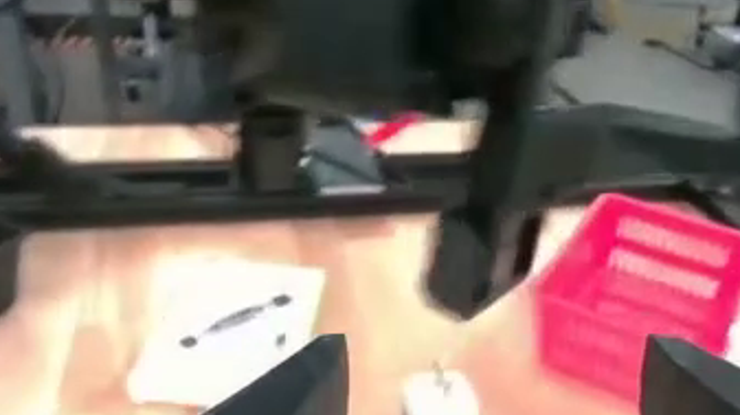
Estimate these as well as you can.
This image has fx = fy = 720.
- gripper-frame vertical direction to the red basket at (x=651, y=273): down
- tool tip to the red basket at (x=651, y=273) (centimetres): 42.5
